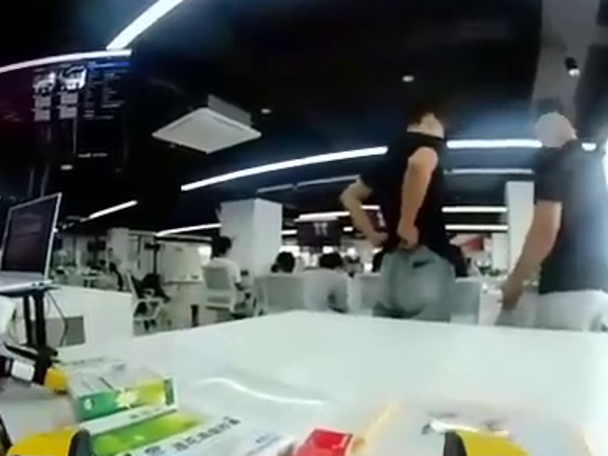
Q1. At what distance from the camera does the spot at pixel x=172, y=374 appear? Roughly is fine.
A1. around 473 mm

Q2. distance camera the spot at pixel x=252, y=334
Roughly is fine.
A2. around 852 mm

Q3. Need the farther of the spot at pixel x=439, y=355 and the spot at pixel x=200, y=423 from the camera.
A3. the spot at pixel x=439, y=355

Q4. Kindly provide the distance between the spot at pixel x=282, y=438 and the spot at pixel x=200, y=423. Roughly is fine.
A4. around 80 mm

